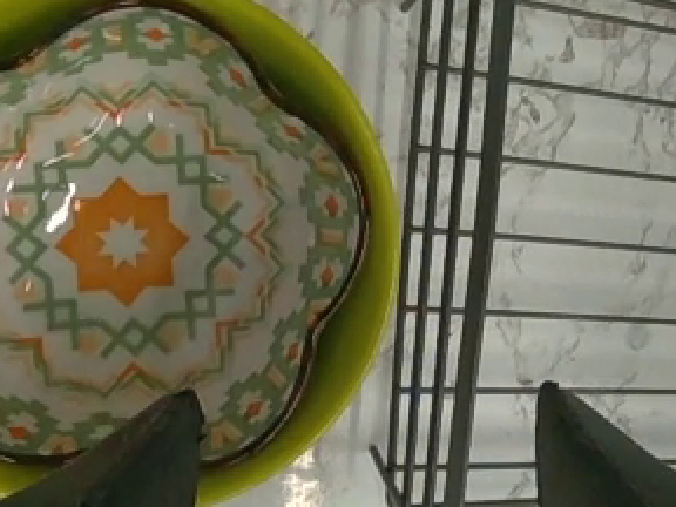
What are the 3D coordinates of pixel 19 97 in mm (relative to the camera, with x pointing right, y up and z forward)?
(-68, 33, 200)

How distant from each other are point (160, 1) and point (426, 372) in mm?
218

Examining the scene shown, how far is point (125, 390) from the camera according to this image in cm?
21.5

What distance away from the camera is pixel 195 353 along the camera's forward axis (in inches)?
8.80

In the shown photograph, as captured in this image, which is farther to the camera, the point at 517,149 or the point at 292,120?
the point at 517,149

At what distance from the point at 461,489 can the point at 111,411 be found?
0.100 meters

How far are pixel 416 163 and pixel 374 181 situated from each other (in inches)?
6.73

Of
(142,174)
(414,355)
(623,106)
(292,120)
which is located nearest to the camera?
(292,120)

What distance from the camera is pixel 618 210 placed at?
401 millimetres

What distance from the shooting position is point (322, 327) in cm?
21.1

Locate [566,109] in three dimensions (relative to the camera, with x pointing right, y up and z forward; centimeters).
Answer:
(9.7, 6.1, 39.0)

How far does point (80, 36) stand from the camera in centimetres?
19.6

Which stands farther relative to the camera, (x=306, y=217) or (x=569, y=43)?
(x=569, y=43)

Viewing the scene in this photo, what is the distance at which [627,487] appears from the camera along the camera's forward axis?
0.317 ft

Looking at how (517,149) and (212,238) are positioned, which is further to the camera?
(517,149)

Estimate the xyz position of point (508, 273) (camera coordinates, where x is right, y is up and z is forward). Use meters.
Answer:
(0.071, -0.008, 0.384)

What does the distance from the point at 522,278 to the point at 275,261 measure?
188mm

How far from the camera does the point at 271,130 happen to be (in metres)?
0.209

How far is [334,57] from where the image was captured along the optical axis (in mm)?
356

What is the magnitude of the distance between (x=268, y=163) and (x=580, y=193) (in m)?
0.213

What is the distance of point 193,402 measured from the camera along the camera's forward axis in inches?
5.57

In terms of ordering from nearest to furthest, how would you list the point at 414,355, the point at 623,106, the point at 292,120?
the point at 292,120 < the point at 414,355 < the point at 623,106

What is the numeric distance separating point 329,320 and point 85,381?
59 millimetres
